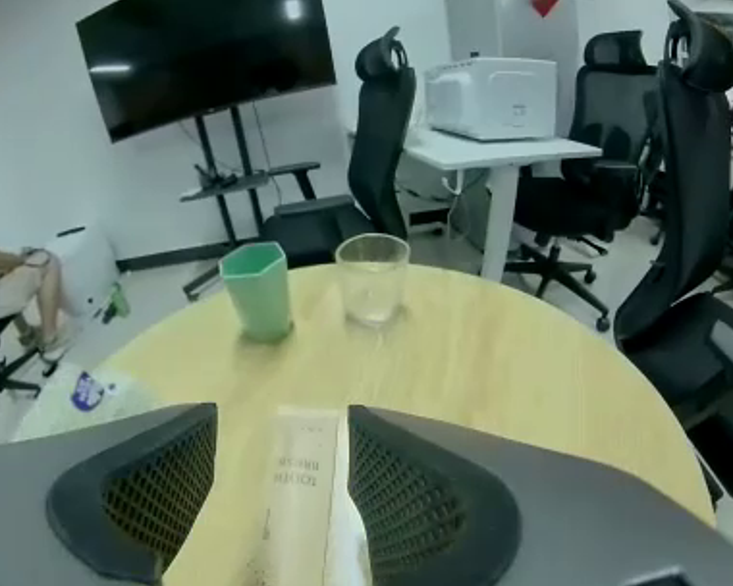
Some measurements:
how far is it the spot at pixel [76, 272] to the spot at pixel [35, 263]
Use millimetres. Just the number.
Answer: 514
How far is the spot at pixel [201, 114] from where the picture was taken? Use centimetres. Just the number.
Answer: 147.1
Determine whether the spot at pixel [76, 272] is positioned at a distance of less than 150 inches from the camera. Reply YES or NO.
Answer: YES
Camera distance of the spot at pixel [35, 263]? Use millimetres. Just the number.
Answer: 1096
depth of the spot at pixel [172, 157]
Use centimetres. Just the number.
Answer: 195.7
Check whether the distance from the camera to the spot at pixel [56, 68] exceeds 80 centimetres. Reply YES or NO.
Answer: YES
